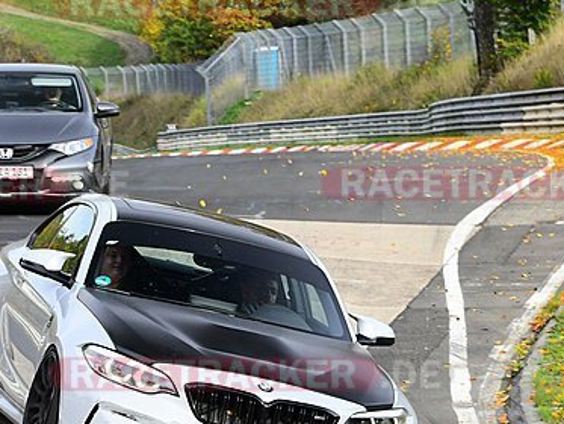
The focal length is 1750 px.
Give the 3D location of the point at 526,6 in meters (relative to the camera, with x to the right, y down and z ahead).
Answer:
(7.41, -6.20, 53.18)

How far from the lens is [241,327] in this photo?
31.4 ft

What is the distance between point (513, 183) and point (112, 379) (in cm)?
1789

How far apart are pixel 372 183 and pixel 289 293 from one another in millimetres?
17040

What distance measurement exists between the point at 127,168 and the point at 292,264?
950 inches

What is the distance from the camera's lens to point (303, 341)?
967 cm

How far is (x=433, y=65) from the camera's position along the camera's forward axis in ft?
194

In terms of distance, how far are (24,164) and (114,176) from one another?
1016 centimetres

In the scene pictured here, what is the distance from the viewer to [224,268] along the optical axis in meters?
10.3

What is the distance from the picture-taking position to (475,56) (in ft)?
186

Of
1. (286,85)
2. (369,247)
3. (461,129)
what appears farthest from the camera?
(286,85)

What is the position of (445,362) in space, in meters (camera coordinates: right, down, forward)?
(1.34, 1.24, 14.44)

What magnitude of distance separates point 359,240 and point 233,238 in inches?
412

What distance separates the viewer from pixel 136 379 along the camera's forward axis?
8755 mm

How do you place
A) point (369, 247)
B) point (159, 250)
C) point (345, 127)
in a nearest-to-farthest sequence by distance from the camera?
point (159, 250) → point (369, 247) → point (345, 127)

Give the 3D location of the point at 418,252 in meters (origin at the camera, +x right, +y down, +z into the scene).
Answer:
(1.55, 0.46, 20.02)

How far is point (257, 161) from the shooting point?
3429cm

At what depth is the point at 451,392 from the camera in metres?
13.4

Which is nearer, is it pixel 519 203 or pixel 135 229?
pixel 135 229

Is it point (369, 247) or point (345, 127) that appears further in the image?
point (345, 127)

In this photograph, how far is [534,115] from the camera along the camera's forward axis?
4122 centimetres

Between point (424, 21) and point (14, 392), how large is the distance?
5082cm

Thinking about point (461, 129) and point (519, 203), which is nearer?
point (519, 203)
